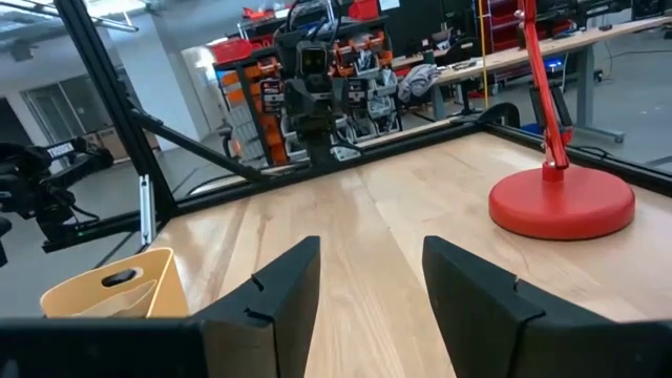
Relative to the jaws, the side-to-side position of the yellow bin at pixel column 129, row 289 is twenty-six centimetres to the left.
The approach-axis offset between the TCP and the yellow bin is twenty-three centimetres.
